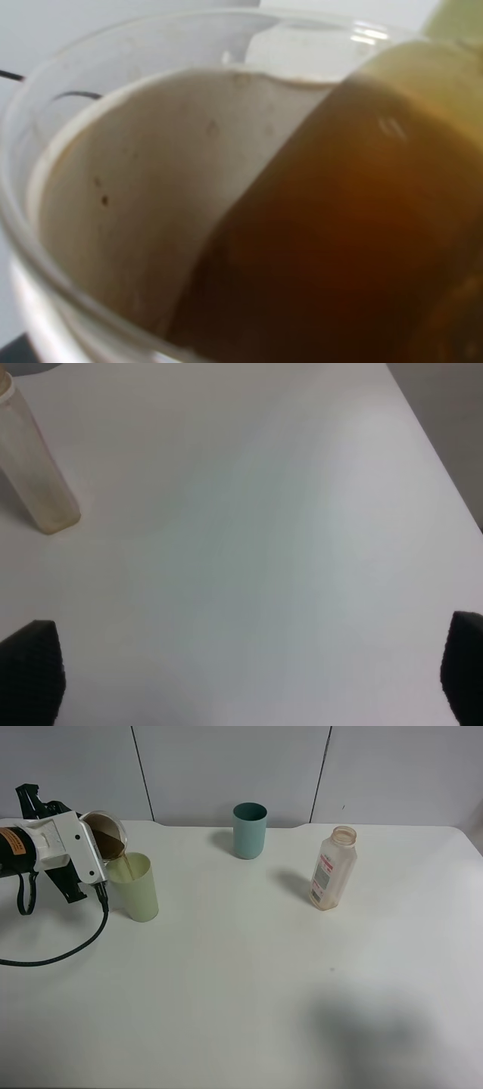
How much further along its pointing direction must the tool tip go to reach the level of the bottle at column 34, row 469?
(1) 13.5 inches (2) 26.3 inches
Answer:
(1) 13.5 inches
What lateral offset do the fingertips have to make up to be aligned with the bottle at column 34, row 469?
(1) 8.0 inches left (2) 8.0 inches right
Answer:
(1) 8.0 inches left
